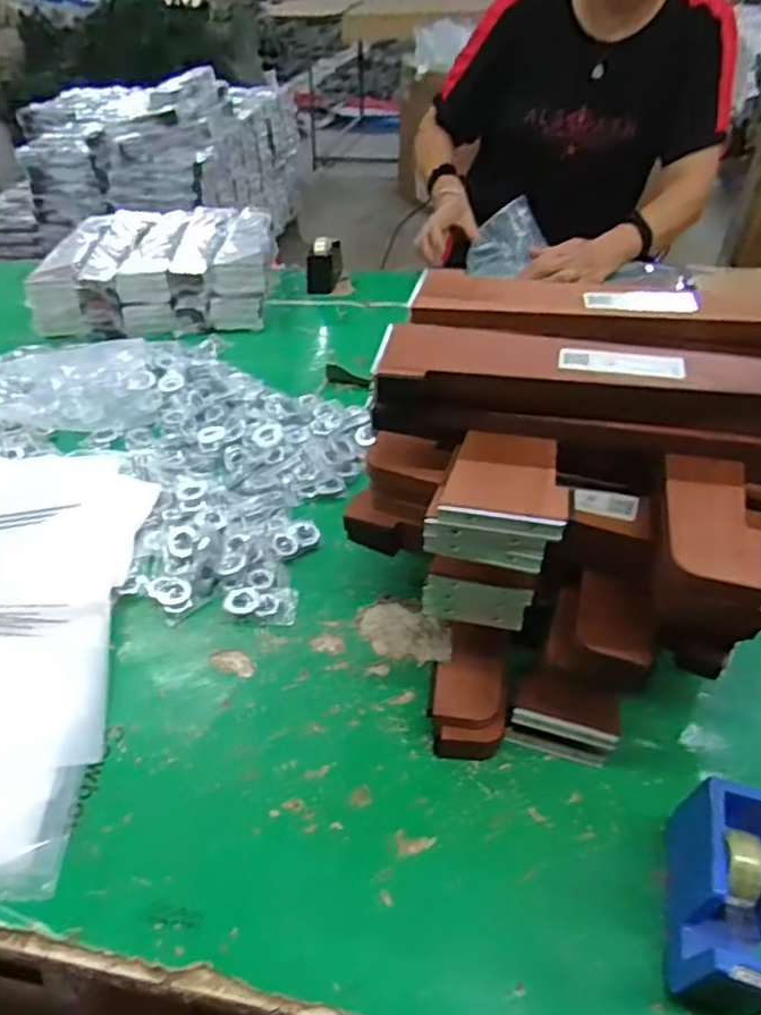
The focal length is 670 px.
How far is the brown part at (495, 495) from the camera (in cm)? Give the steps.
Edge pixels: (426, 513), (569, 513)
Physical size: about 10.0 cm
Size in pixels = 569 - 426 = 143 px
Distance from the camera = focal length * physical size / size in pixels = 670 * 10.0 / 143 = 46.9 cm
